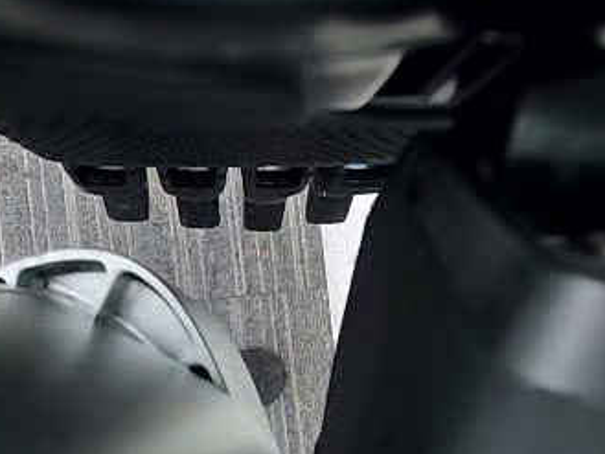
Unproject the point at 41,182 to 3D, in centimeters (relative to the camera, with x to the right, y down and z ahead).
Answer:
(-27.9, -4.9, 56.9)

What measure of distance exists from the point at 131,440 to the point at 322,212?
6.7 cm

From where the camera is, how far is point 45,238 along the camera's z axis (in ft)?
1.834

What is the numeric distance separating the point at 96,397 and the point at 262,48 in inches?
2.16

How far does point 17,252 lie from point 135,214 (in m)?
0.499

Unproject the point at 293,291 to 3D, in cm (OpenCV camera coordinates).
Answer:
(-1.0, 6.9, 59.1)

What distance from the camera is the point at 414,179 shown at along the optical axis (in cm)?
5.9

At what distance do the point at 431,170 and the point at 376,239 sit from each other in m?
0.011

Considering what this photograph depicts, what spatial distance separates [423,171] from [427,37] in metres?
0.012

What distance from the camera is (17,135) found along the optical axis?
70 millimetres

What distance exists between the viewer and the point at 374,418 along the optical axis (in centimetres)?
6.2

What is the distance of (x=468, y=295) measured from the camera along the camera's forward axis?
5.1 cm

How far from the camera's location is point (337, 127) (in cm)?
6.6

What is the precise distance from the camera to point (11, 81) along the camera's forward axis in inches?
2.18

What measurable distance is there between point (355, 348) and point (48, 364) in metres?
0.047

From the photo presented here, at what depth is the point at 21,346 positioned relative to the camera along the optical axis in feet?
0.258

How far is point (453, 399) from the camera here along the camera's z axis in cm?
5.2

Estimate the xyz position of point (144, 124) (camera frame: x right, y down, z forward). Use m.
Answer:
(-0.019, -0.012, 0.066)
